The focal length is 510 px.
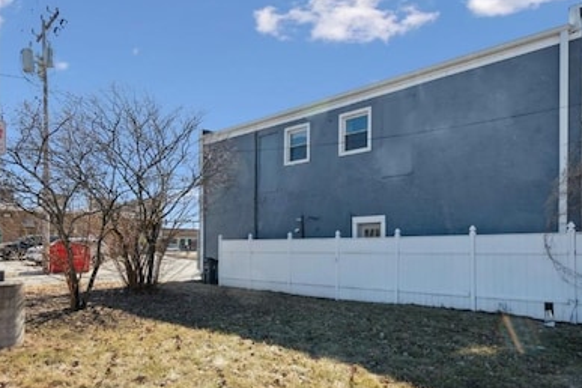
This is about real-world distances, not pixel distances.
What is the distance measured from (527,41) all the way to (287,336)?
7662 mm

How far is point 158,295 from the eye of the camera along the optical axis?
10.4 metres

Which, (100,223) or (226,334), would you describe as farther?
(100,223)

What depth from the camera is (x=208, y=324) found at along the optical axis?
7.66 metres

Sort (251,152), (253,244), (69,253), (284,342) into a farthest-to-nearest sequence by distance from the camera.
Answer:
1. (251,152)
2. (253,244)
3. (69,253)
4. (284,342)

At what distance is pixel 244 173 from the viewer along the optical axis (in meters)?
16.5

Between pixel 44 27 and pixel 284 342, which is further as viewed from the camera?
pixel 44 27

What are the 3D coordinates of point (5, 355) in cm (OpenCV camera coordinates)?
(-315, 178, 536)

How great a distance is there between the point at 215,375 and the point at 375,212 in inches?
344

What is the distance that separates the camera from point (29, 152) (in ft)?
26.0

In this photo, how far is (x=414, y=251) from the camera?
398 inches

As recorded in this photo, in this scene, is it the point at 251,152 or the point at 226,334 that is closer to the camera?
the point at 226,334

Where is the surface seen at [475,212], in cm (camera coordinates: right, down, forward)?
(391, 43, 1111)

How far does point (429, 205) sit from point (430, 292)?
8.77 ft

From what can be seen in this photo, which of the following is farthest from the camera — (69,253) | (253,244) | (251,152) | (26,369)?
(251,152)

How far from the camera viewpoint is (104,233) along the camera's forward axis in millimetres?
9330

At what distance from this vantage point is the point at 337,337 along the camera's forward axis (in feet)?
22.6

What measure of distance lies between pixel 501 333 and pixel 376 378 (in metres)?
3.22

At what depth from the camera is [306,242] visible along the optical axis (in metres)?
12.0

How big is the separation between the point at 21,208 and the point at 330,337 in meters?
5.70

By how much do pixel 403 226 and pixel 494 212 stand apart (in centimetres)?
216

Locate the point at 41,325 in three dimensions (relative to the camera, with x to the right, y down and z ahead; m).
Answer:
(-3.61, 1.91, 7.10)

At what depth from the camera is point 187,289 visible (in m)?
12.3
